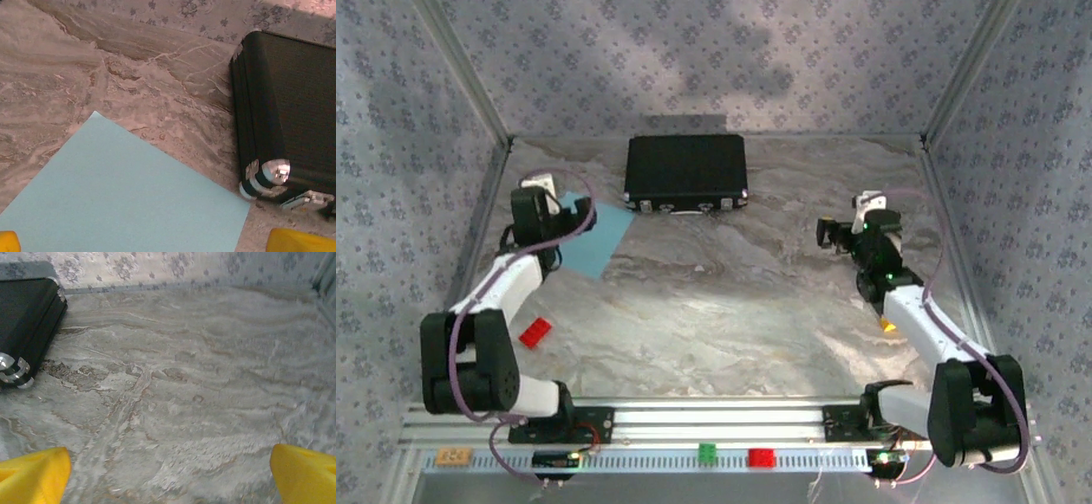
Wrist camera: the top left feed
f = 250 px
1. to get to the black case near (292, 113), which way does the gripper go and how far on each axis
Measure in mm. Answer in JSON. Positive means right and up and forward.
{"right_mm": 143, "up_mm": 4, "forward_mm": 157}
